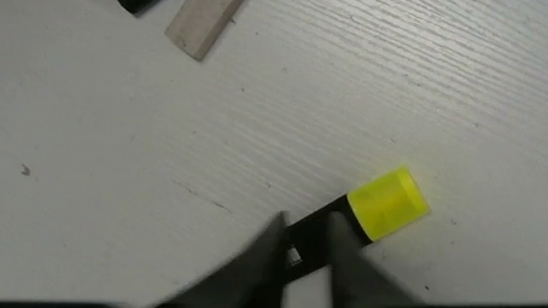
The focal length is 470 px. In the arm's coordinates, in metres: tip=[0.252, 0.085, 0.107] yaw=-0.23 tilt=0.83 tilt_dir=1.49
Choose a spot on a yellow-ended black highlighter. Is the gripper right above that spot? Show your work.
Yellow-ended black highlighter: at (387, 203)
Spot straight below the gripper: (344, 191)
Offset right in the image ~ 0.021 m
Offset up in the image ~ -0.005 m
Image right, in the arm's axes = (cos(yaw), sin(yaw)) = (cos(-0.23), sin(-0.23)) = (0.974, -0.228)
Image up, in the arm's axes = (-sin(yaw), cos(yaw)) = (0.228, 0.974)
Move = offset right * image right + offset up * image up = 0.021 * (0.974, -0.228) + (-0.005) * (0.228, 0.974) = (0.019, -0.010) m
New position = tip + move = (0.252, 0.085) + (0.019, -0.010) = (0.271, 0.075) m
Distance to move = sqrt(0.019**2 + (-0.010)**2) = 0.021 m
Lined up (within 0.02 m)? 0.021 >= 0.02, so no
